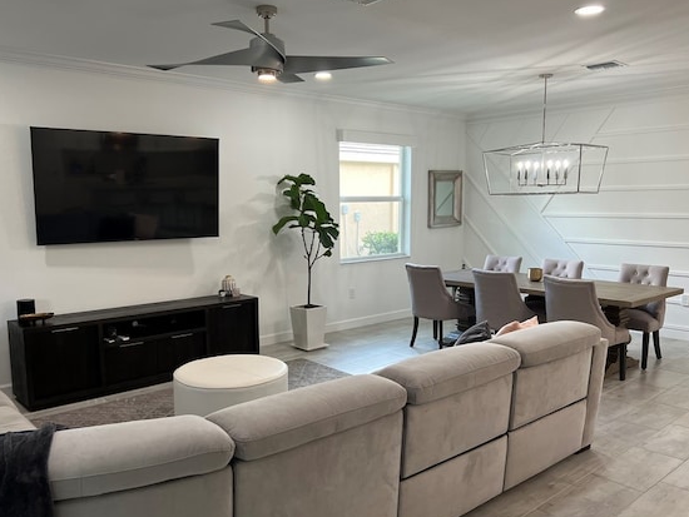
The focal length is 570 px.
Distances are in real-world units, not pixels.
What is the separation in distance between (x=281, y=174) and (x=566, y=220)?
3.53 metres

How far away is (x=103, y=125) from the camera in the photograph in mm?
4598

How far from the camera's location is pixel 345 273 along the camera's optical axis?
6552 millimetres

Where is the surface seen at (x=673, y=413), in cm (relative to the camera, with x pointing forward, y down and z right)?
(394, 107, 226)

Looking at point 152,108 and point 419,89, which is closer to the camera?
point 152,108

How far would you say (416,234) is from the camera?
24.0 ft

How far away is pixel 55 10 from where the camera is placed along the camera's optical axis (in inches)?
128

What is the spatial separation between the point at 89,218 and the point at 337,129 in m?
2.90

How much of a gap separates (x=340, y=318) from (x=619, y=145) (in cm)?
365

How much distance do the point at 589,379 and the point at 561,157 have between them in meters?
4.47

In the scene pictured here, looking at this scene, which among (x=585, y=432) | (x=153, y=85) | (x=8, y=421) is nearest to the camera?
(x=8, y=421)

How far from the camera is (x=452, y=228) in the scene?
309 inches

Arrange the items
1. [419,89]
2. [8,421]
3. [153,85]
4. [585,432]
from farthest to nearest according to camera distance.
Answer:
[419,89]
[153,85]
[585,432]
[8,421]

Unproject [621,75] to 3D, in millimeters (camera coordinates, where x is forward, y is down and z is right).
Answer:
(5350, -1678, 2546)

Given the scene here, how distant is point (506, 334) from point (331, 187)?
3.72 m

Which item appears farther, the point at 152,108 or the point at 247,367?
the point at 152,108

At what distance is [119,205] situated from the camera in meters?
4.61

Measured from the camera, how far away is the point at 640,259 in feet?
20.9

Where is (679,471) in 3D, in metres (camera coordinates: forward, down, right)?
(3.09, 1.15, 1.81)

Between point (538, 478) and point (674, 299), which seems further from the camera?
point (674, 299)

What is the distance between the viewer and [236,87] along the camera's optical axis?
5.38 metres

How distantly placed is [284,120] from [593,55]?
2865mm

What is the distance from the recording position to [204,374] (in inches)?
130
